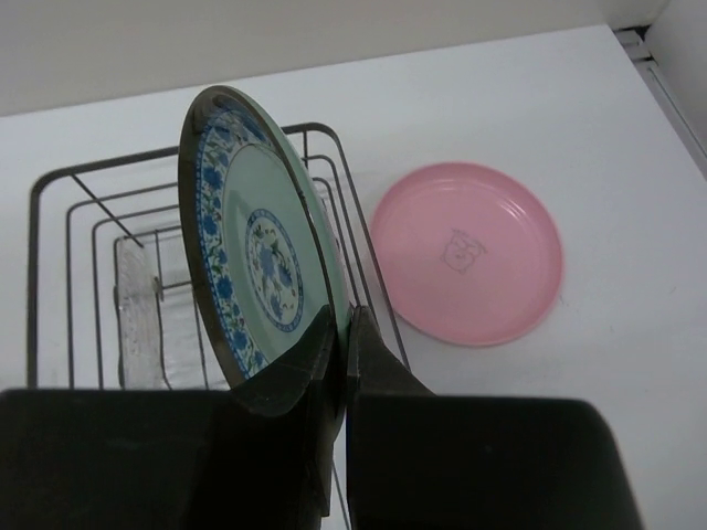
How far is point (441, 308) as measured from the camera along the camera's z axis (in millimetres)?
430

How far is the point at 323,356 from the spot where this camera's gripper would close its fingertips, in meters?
0.051

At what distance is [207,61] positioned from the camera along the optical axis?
1.616 ft

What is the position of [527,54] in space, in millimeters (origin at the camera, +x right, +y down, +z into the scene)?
(218, -276, 571)

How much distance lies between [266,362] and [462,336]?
25.1 centimetres

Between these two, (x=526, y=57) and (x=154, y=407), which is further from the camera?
(x=526, y=57)

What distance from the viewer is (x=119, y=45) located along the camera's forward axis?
0.449 metres

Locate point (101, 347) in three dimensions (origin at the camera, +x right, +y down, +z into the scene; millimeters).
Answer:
(-246, 80, 404)

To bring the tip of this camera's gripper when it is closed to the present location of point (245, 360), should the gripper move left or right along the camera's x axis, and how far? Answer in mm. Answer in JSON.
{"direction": "left", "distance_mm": 54}

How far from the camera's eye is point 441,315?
0.427 meters

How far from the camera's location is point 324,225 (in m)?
0.122

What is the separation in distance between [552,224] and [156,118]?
1.511ft

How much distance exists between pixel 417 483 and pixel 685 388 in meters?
0.506

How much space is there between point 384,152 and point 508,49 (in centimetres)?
24.2

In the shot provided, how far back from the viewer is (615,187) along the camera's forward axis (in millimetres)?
500

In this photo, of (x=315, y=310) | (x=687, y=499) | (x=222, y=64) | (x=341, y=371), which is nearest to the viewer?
(x=341, y=371)

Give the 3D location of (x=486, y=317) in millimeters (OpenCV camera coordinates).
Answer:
(122, 55, 429)

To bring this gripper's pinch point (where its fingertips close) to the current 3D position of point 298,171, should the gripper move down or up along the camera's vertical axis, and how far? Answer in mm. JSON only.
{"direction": "up", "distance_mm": 45}

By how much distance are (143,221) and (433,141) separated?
335mm

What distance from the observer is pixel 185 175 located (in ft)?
0.684

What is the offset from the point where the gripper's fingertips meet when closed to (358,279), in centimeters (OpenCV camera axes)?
(0.1, -0.1, 29.0)

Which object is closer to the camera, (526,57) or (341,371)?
(341,371)

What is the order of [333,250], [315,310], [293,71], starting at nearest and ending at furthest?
1. [333,250]
2. [315,310]
3. [293,71]

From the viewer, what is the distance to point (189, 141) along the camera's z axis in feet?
0.644

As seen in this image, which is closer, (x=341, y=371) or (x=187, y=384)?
(x=341, y=371)

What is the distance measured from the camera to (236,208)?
202mm

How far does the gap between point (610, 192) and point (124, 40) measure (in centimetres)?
55.6
